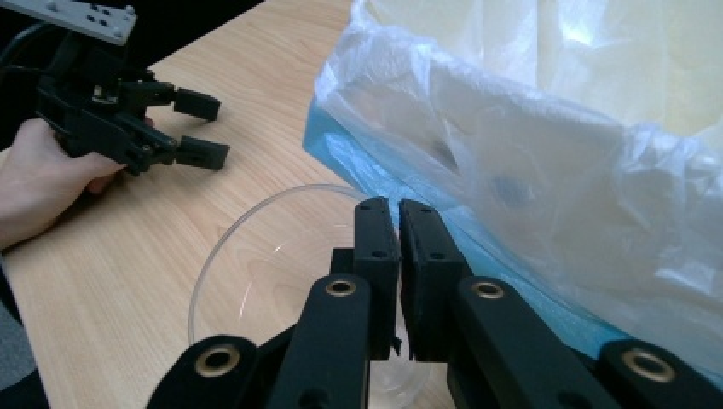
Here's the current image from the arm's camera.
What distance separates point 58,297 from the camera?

It's roughly 27.1 centimetres from the lens.

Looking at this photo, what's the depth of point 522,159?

The depth is 9.9 centimetres.

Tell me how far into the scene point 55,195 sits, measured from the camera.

Somewhere near 29.0 centimetres.

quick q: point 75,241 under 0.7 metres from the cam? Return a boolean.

true

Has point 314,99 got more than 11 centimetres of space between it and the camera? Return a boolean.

true

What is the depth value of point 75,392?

I'd estimate 22.2 centimetres.

